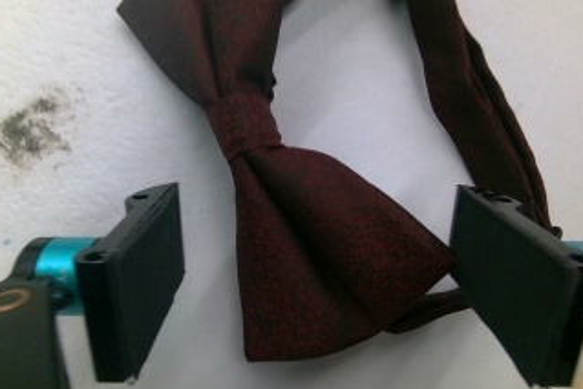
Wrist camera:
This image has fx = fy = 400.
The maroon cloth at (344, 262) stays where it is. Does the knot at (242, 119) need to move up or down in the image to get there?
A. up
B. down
B
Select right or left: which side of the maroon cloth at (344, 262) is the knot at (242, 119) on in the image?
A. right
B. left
B
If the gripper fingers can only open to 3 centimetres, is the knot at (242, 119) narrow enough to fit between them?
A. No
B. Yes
B
